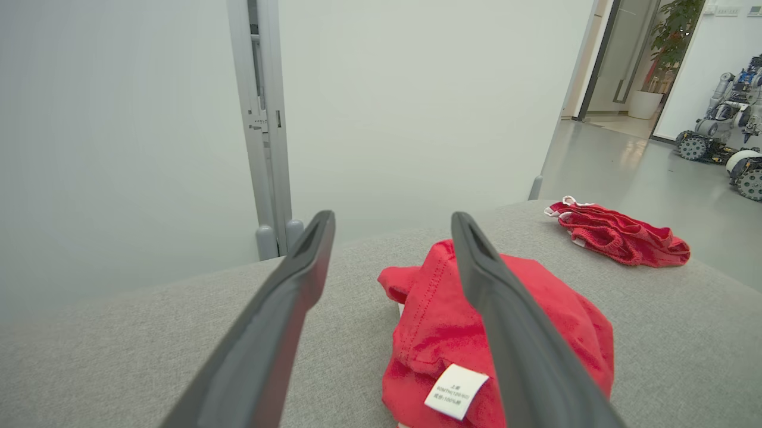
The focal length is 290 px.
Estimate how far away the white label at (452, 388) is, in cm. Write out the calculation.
Real span ≈ 2.2 cm
Edge pixels: (438, 379), (472, 400)
Span in pixels = √((472 − 438)² + (400 − 379)²) = 40 px
Distance = focal length × real span ÷ span in pixels = 290 × 2.2 ÷ 40 = 15.9 cm
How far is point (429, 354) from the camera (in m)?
0.199
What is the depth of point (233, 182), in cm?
60.3
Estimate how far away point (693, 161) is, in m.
2.911
